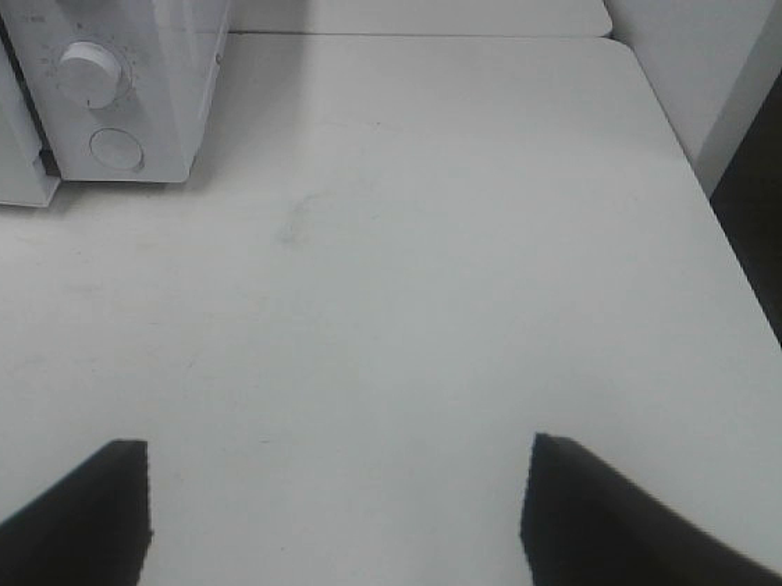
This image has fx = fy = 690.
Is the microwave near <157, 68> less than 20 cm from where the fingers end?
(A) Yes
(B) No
B

